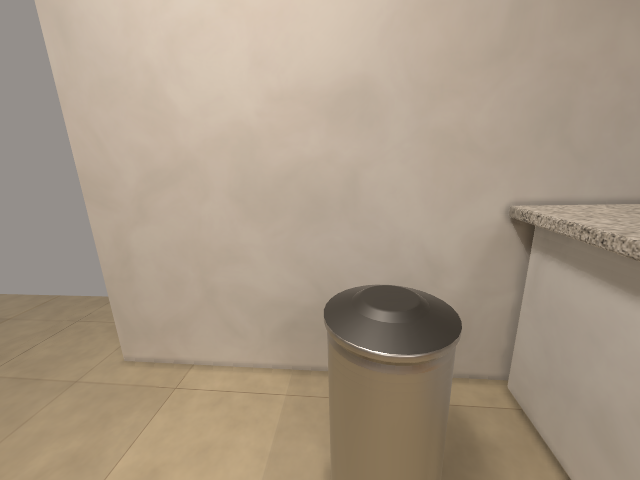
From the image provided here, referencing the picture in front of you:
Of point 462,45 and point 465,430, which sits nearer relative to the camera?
point 462,45

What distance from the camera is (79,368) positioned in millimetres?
1627

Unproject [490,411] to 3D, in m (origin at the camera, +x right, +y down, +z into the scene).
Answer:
(0.767, 0.772, 1.270)

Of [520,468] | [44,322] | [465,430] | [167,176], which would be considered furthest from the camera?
[44,322]

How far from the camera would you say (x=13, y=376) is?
5.182 feet

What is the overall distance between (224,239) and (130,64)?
2.813 ft

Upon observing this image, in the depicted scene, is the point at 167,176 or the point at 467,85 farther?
the point at 167,176

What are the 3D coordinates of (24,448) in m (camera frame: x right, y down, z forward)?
(-1.221, 0.861, 1.166)

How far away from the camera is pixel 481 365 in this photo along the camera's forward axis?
1.437m

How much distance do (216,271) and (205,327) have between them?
0.348m

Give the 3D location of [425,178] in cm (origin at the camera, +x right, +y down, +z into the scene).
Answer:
(45.8, -26.7, 122.7)

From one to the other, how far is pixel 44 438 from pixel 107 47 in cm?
170.2

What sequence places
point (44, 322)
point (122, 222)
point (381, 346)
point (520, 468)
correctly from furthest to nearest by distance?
1. point (44, 322)
2. point (122, 222)
3. point (520, 468)
4. point (381, 346)

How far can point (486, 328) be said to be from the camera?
138.1cm

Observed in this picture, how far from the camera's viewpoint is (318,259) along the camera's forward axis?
1.378 meters

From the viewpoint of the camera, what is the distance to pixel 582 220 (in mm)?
897

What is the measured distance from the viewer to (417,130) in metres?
1.180

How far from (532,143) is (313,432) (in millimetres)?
1502

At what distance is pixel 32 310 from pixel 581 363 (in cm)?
352.4

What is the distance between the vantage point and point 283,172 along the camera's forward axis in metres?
1.285

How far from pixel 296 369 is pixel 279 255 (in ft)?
2.187

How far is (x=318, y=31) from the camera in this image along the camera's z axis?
1.123 metres

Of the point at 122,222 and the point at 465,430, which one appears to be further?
the point at 122,222
